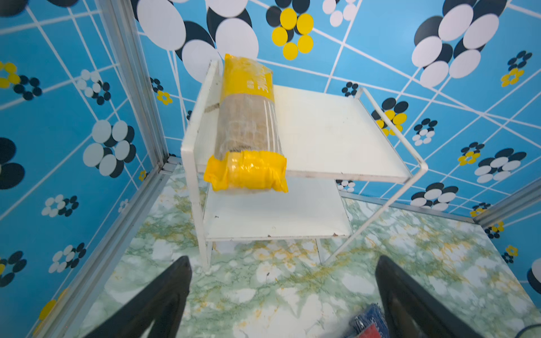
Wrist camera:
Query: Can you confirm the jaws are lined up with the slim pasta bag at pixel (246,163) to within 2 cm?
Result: No.
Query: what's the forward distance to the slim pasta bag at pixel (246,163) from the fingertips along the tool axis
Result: Roughly 3.2 in ahead of the tips.
